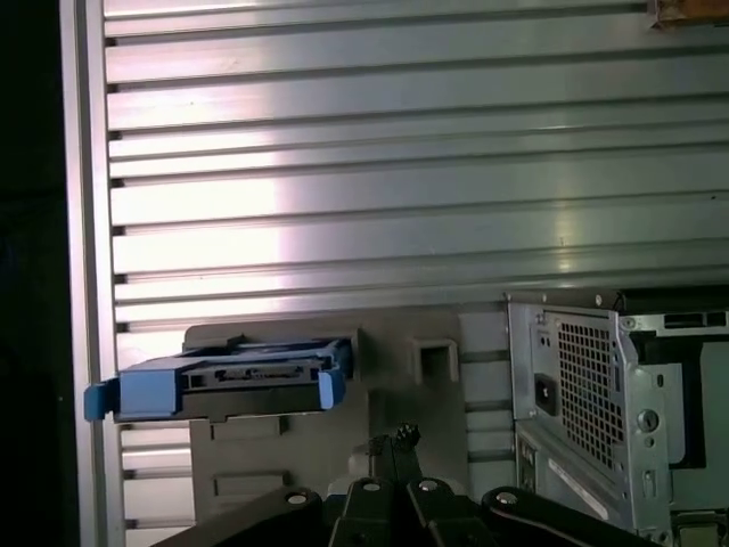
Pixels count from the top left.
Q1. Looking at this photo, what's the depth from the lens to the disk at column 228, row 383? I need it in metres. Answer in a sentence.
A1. Looking through the camera, the disk at column 228, row 383 is about 0.209 metres away.

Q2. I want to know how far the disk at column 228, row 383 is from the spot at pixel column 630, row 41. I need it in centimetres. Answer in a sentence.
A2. The vector from the disk at column 228, row 383 to the spot at pixel column 630, row 41 has a length of 40.1 centimetres.

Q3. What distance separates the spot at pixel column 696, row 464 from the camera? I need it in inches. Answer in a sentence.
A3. The range from the camera to the spot at pixel column 696, row 464 is 7.6 inches.

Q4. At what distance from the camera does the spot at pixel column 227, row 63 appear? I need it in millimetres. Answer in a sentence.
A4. Seen from the camera, the spot at pixel column 227, row 63 lies at a depth of 368 millimetres.

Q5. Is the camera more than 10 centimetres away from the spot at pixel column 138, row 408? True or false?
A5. True.

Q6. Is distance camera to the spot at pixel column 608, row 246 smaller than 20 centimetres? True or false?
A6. False.

